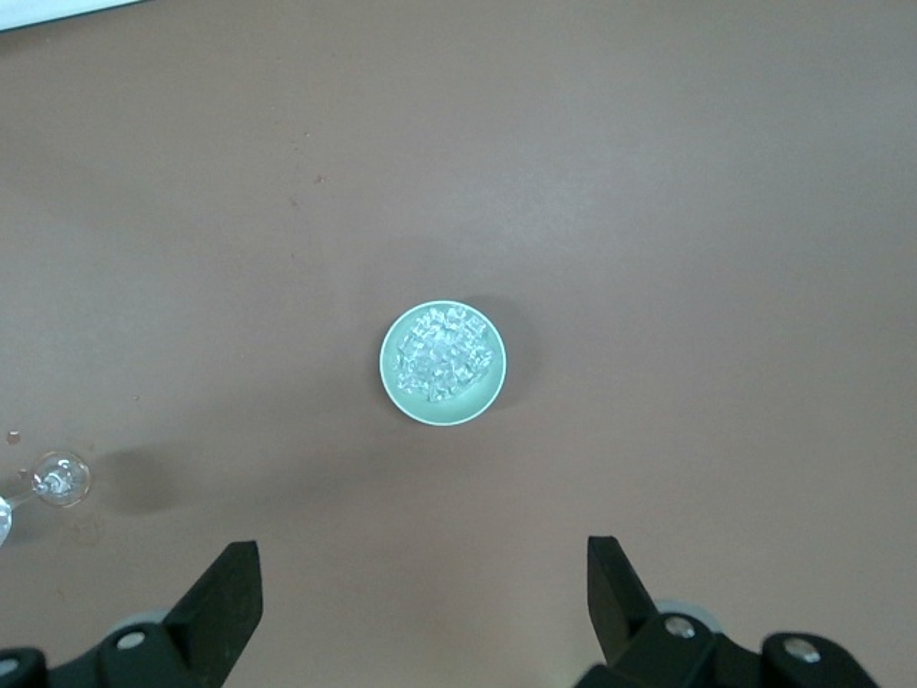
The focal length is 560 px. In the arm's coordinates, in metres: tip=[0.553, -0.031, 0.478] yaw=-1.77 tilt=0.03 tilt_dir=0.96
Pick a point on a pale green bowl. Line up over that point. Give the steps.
Pale green bowl: pixel (450, 412)
Spot straight below the gripper: (458, 357)
Error right in the image ≈ -0.010 m
Error up in the image ≈ -0.059 m
Image right, in the arm's axes = (cos(yaw), sin(yaw)) = (cos(-1.77), sin(-1.77)) = (-0.198, -0.980)
Image up, in the arm's axes = (-sin(yaw), cos(yaw)) = (0.980, -0.198)
Move = error right × image right + error up × image up = -0.010 × (-0.198, -0.980) + (-0.059) × (0.980, -0.198) = (-0.056, 0.021) m
Goal = tip + move = (0.553, -0.031) + (-0.056, 0.021) = (0.497, -0.010) m
Distance to move = √((-0.056)² + 0.021²) = 0.060 m
Lined up already (within 0.02 m)? 0.060 ≥ 0.02, so no
